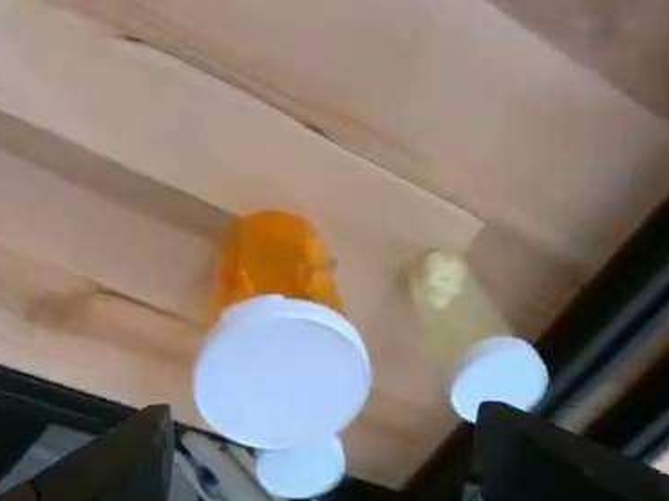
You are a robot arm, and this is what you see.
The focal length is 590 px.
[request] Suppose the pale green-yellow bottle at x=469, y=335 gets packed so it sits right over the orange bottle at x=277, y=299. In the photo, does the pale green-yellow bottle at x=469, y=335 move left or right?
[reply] left
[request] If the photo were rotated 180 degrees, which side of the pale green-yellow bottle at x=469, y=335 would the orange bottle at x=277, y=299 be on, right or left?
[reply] right
